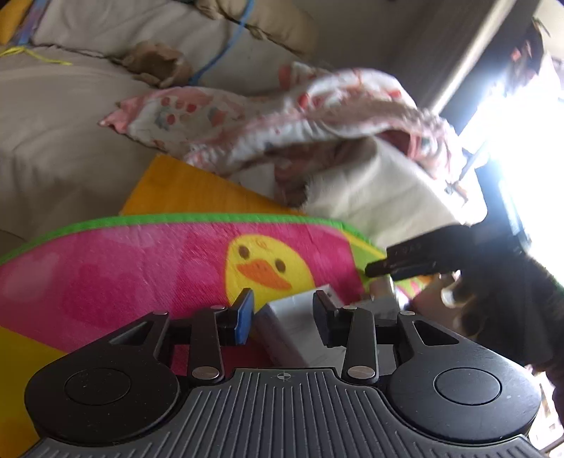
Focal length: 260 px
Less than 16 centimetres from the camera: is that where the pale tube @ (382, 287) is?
no

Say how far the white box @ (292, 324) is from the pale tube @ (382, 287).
14.3 centimetres

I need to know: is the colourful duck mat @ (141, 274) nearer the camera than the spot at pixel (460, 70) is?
yes

